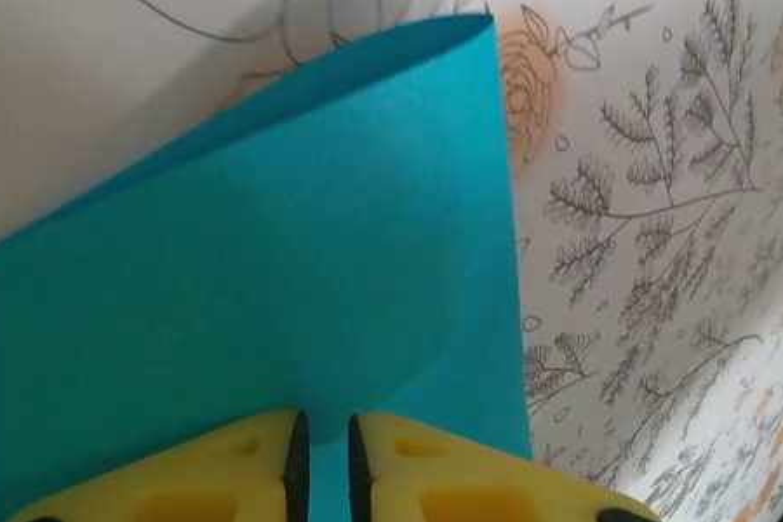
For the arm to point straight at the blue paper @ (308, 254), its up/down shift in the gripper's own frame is 1.1 inches up.
